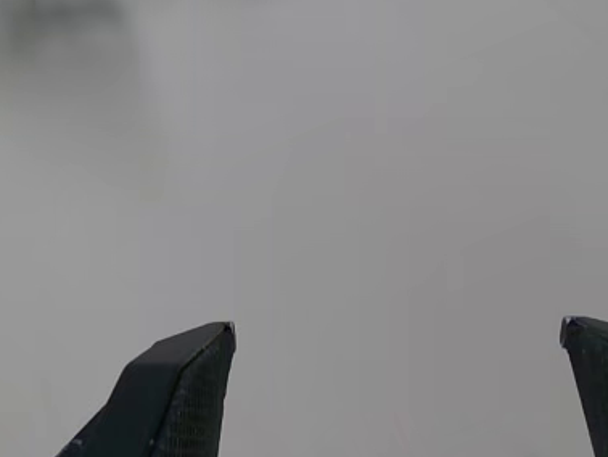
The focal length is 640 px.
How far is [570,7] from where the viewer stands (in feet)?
1.108

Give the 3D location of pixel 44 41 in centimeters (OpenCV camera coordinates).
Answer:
(-13.5, -9.7, 34.5)

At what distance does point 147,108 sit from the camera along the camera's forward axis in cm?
29.9

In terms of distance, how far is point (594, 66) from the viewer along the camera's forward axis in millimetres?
303

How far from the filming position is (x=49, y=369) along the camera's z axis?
8.18 inches

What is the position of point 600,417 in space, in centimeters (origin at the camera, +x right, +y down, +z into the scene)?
(4.2, 2.7, 8.6)

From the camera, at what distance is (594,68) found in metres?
0.302

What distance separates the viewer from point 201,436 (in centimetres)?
7.8

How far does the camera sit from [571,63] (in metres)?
0.305

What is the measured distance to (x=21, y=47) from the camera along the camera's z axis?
34.2 centimetres

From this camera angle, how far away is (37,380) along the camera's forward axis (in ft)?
0.673
